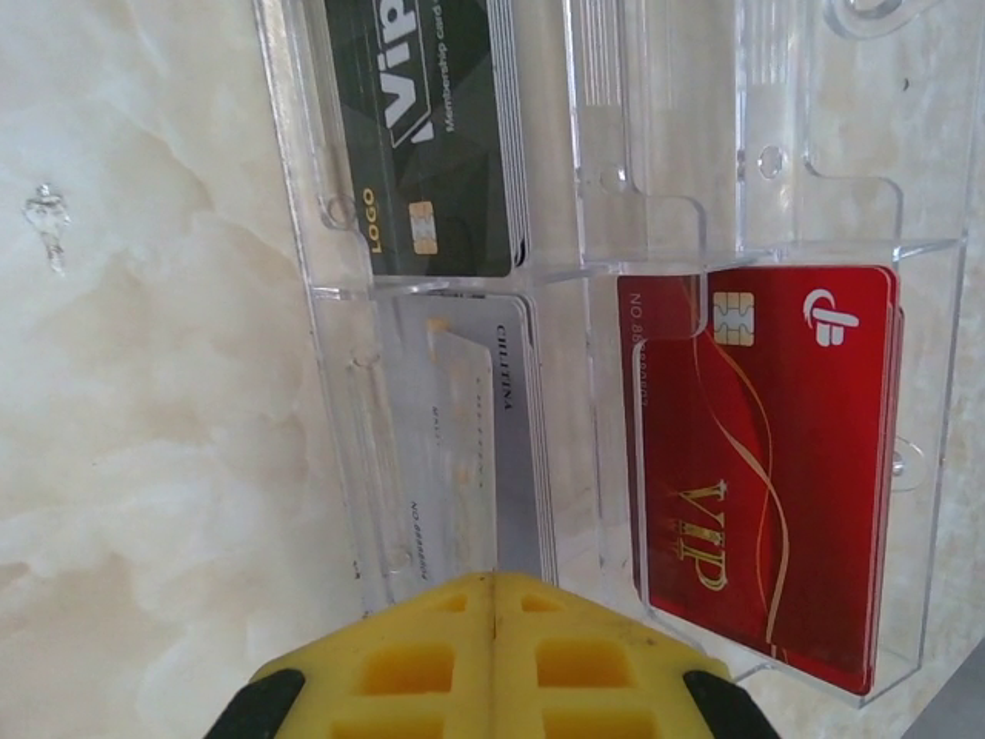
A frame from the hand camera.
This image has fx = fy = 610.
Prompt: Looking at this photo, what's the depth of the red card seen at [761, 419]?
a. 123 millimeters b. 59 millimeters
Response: a

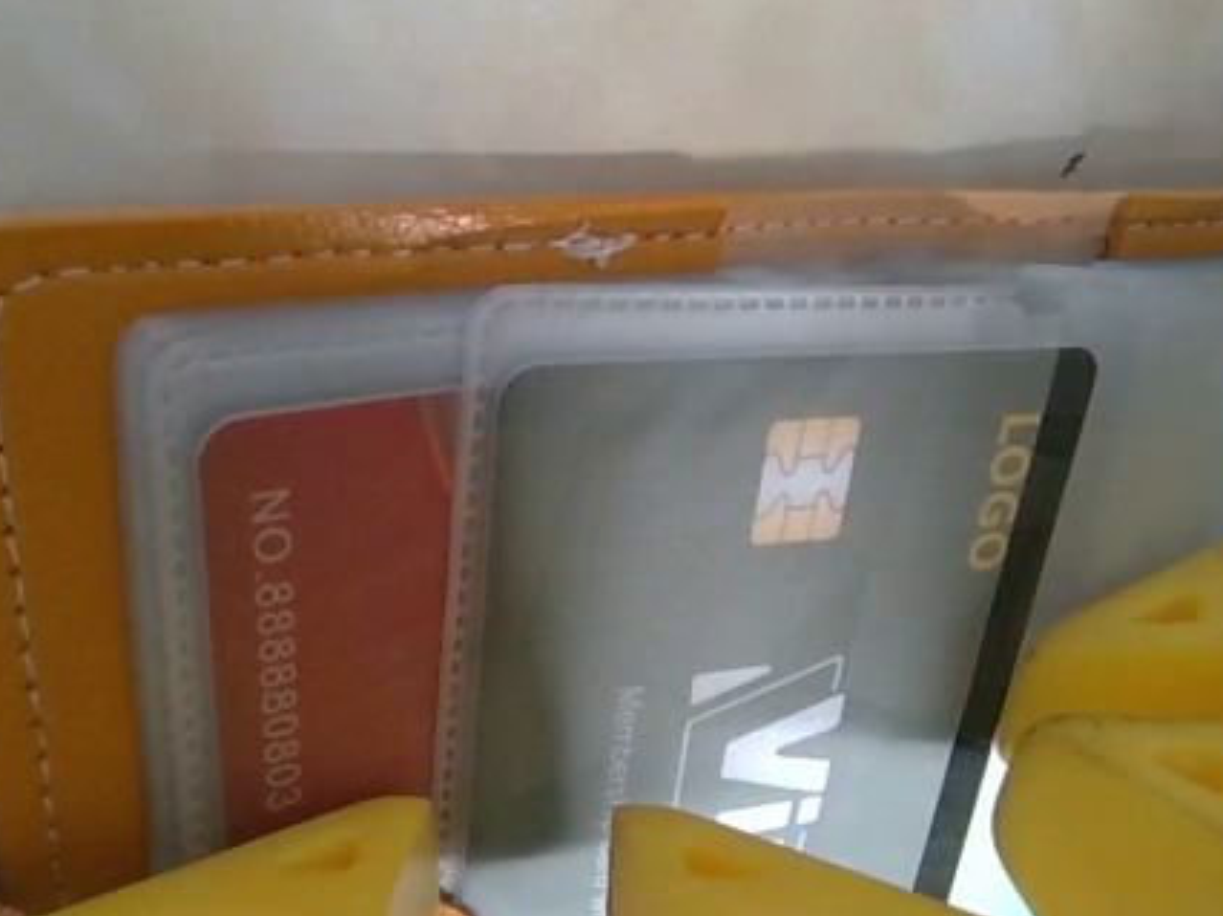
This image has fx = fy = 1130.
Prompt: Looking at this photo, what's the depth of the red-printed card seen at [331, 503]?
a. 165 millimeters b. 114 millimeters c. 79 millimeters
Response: c

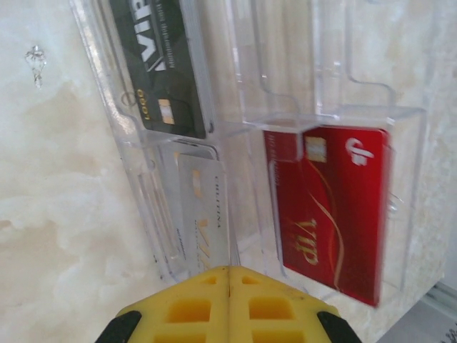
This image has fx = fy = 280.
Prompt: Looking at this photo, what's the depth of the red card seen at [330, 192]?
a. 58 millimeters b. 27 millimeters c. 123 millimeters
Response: c

